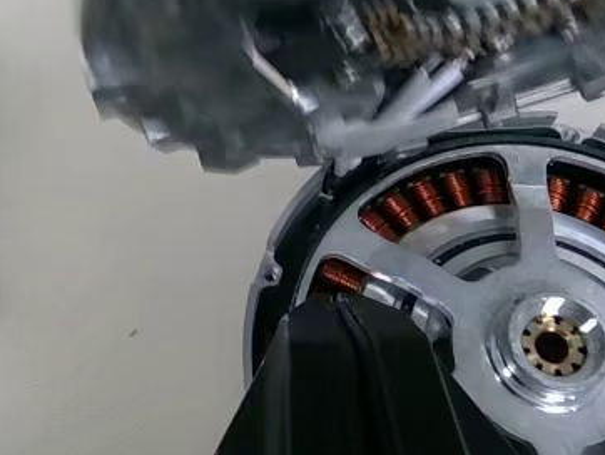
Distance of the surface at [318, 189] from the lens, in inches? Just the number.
4.5
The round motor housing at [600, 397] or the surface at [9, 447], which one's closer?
round motor housing at [600, 397]
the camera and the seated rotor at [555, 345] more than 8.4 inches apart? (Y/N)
N
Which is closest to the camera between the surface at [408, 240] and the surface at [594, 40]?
surface at [594, 40]
